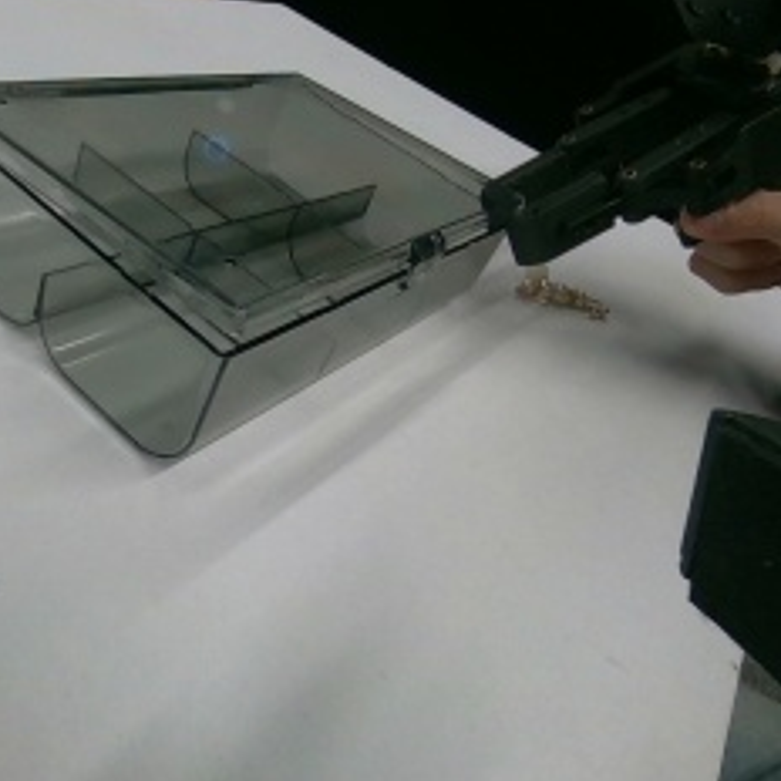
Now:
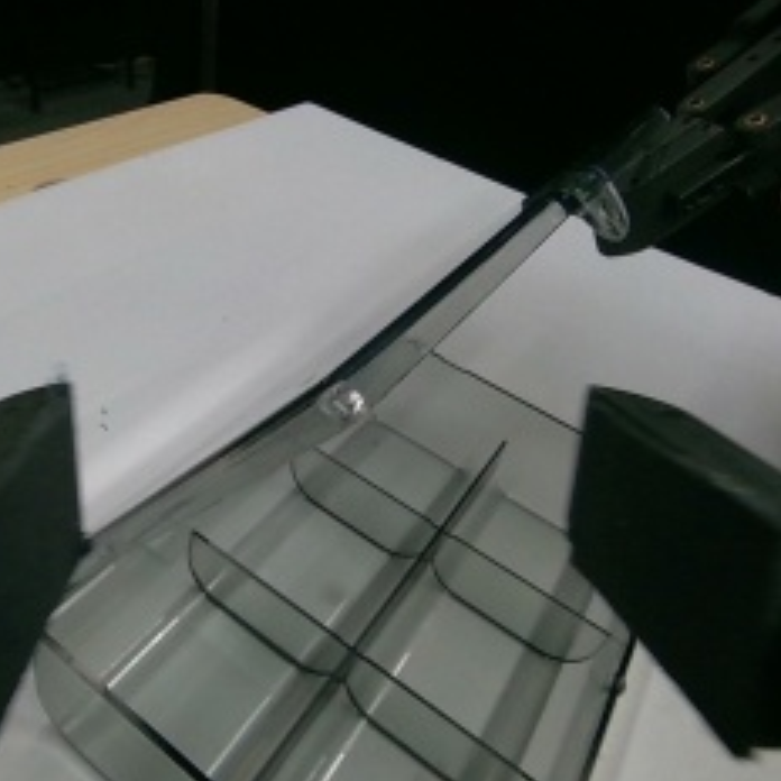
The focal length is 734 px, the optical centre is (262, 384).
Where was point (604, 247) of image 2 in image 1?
moved
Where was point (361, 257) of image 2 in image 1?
hidden
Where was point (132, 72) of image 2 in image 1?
hidden
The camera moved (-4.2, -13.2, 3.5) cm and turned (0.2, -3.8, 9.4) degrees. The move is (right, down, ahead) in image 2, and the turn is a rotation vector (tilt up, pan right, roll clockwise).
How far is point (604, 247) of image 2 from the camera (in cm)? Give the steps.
Match in image 1: it moved, so can't triangulate
Estimated depth ≈ 21.8 cm
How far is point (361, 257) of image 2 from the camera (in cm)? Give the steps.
Match in image 1: hidden, so can't triangulate
Estimated depth ≈ 42.8 cm
